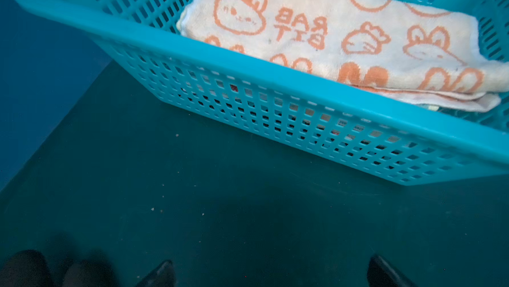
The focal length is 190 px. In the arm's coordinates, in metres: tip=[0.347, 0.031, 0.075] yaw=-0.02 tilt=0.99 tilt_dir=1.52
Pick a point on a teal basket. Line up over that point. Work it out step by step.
Teal basket: at (89, 17)
Going straight down, the gripper lands at: (265, 263)
Offset right in the picture: about -0.106 m
Offset up in the picture: about 0.117 m
Picture right, in the arm's axes = (cos(yaw), sin(yaw)) = (cos(-0.02), sin(-0.02)) = (1.000, -0.020)
Picture up, in the arm's axes = (-sin(yaw), cos(yaw)) = (0.020, 1.000)
Move = offset right * picture right + offset up * picture up = -0.106 * (1.000, -0.020) + 0.117 * (0.020, 1.000) = (-0.104, 0.119) m
New position = tip + move = (0.347, 0.031) + (-0.104, 0.119) = (0.243, 0.150) m
Distance to move = sqrt((-0.104)^2 + 0.119^2) = 0.158 m
Lined up to begin with (within 0.02 m)? 0.158 >= 0.02, so no
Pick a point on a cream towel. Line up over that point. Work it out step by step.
Cream towel: at (326, 31)
Going straight down, the gripper lands at: (265, 263)
Offset right in the picture: about 0.059 m
Offset up in the picture: about 0.189 m
Picture right, in the arm's axes = (cos(yaw), sin(yaw)) = (cos(-0.02), sin(-0.02)) = (1.000, -0.020)
Picture up, in the arm's axes = (-sin(yaw), cos(yaw)) = (0.020, 1.000)
Move = offset right * picture right + offset up * picture up = 0.059 * (1.000, -0.020) + 0.189 * (0.020, 1.000) = (0.063, 0.188) m
New position = tip + move = (0.347, 0.031) + (0.063, 0.188) = (0.410, 0.219) m
Distance to move = sqrt(0.063^2 + 0.188^2) = 0.198 m
Lined up to begin with (within 0.02 m)? 0.198 >= 0.02, so no
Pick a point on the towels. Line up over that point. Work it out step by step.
Towels: at (444, 97)
Going straight down, the gripper lands at: (265, 263)
Offset right in the picture: about 0.146 m
Offset up in the picture: about 0.110 m
Picture right, in the arm's axes = (cos(yaw), sin(yaw)) = (cos(-0.02), sin(-0.02)) = (1.000, -0.020)
Picture up, in the arm's axes = (-sin(yaw), cos(yaw)) = (0.020, 1.000)
Move = offset right * picture right + offset up * picture up = 0.146 * (1.000, -0.020) + 0.110 * (0.020, 1.000) = (0.148, 0.107) m
New position = tip + move = (0.347, 0.031) + (0.148, 0.107) = (0.495, 0.138) m
Distance to move = sqrt(0.148^2 + 0.107^2) = 0.183 m
Lined up to begin with (within 0.02 m)? 0.183 >= 0.02, so no
